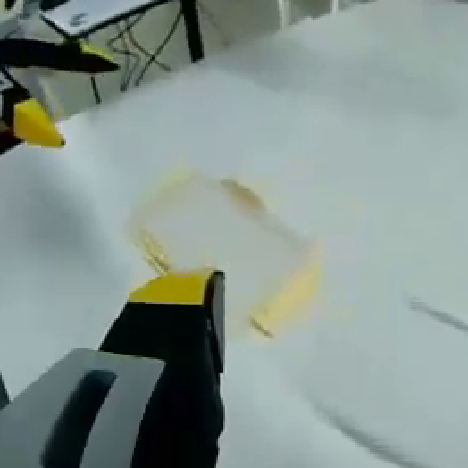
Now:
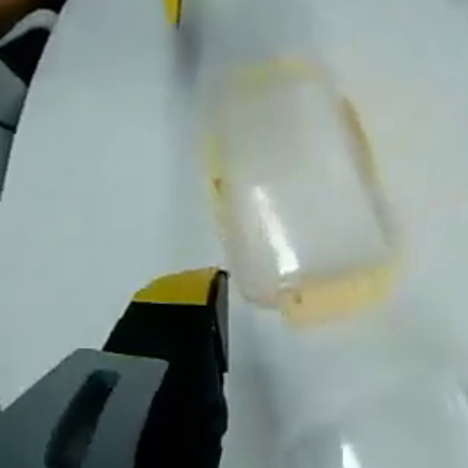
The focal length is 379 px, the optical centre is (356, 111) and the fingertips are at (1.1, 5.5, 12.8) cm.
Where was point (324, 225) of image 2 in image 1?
[258, 267]
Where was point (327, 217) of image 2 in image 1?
[258, 260]
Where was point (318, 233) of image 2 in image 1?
[257, 273]
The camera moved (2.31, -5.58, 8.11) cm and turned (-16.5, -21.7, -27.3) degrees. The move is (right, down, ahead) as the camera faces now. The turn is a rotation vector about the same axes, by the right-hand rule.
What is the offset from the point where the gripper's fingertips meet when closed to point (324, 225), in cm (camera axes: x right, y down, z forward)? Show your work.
In image 1: (258, 267)
Lens distortion: noticeable, but triangulation still works here
With the camera's turn undone = (258, 267) rotated by (16.5, 21.7, 27.3) degrees = (371, 126)
Shift in y = 126 - 225 = -99 px
Pixels from centre = 126 - 111 = 15 px
Depth = (focal length * move down - pixels from centre * move ahead) / shift = (379 * (-5.58) - 15 * 8.11) / (-99) = (-2114.82 - 121.65) / (-99) = -2236.47 / (-99) = 22.6 cm
Right of the camera ~ -2.0 cm
Down from the camera ~ 7.0 cm
From the fingertips = (right, down, depth) - fingertips = (-2.0, 7.0, 22.6) - (1.1, 5.5, 12.8) = (-3.1, 1.5, 9.8) cm
Would the fingertips close on that exact spot? no
